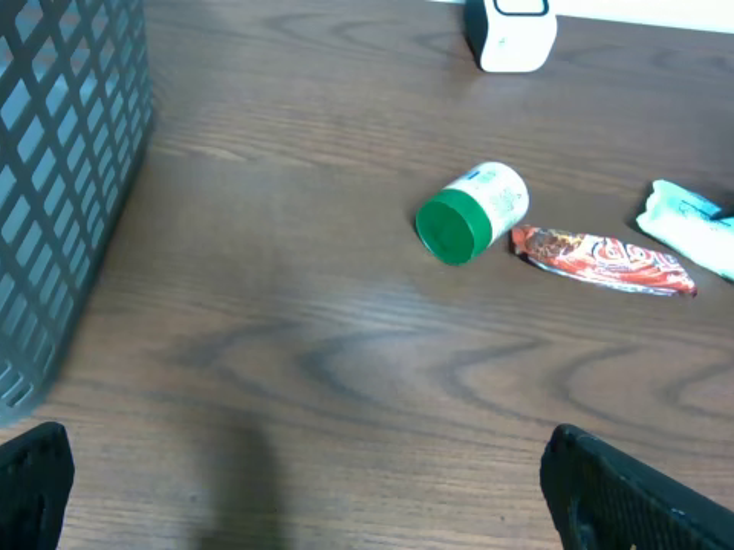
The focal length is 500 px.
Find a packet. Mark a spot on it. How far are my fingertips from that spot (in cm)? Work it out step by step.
Where the fingertips would meet: pixel (297, 452), depth ≈ 9.5 cm
Packet: pixel (627, 268), depth ≈ 45.9 cm
Ahead = object depth − fingertip depth = 45.9 − 9.5 = 36.4 cm
Right of the fingertips ≈ 30.4 cm
Down from the fingertips ≈ -4.2 cm
Distance = √(ahead² + right² + down²) = √(36.4² + 30.4² + (-4.2)²) = 47.6 cm
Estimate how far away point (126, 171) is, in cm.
44.5
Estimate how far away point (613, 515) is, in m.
0.074
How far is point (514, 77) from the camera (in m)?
0.628
